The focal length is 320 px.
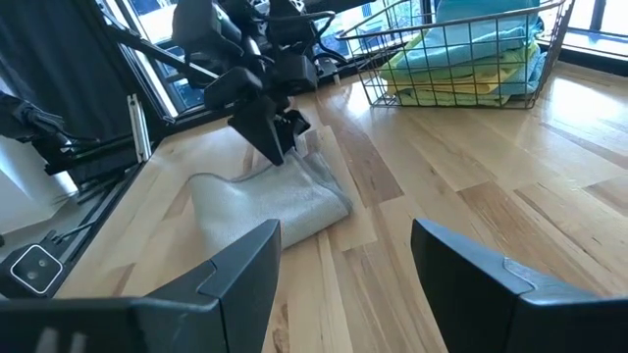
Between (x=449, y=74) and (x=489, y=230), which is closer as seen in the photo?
(x=489, y=230)

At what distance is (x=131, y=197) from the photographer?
507mm

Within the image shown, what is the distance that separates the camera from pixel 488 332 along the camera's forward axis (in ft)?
0.22

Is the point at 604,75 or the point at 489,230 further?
the point at 604,75

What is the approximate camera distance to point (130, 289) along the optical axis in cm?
32.4

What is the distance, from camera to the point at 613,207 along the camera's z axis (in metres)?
0.25

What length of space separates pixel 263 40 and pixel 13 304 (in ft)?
1.34

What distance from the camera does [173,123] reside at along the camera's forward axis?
0.71 m

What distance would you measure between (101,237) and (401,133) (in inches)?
17.02

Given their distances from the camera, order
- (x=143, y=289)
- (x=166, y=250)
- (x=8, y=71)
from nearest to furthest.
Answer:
(x=143, y=289), (x=166, y=250), (x=8, y=71)

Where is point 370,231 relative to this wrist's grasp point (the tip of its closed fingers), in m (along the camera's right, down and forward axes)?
(0.036, 0.031, 0.191)

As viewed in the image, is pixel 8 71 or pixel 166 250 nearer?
pixel 166 250

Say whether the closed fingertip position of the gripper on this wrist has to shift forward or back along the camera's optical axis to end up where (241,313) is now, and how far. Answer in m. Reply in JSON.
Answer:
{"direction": "back", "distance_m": 0.041}

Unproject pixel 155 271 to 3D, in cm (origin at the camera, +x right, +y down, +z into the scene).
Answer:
(-17.7, 9.8, 33.8)

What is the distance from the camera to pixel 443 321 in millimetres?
85

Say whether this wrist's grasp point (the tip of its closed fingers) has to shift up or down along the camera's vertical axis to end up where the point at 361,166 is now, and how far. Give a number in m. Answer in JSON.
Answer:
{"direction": "up", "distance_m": 0.035}

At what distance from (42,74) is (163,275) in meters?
0.63

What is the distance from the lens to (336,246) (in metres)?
0.30

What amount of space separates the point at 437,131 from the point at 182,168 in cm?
41.7

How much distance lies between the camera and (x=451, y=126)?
0.42m

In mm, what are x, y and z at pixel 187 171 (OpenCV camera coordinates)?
(-224, -13, 535)

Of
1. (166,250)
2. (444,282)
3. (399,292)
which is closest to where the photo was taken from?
(444,282)

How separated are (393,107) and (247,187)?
10.70 inches

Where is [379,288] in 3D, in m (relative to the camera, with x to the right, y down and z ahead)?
(0.045, 0.085, 0.246)

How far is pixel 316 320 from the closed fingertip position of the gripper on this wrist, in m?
0.16

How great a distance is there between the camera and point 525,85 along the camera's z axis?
15.84 inches

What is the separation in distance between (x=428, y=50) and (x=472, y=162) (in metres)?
0.18
